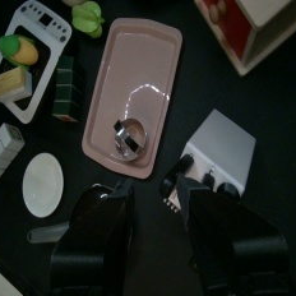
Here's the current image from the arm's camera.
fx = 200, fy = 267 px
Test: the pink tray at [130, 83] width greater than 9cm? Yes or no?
Yes.
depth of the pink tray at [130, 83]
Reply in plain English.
The camera sees the pink tray at [130, 83] at a depth of 38.5cm.
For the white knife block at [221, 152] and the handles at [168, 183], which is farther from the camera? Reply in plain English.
Between the white knife block at [221, 152] and the handles at [168, 183], the greater distance from the camera belongs to the white knife block.
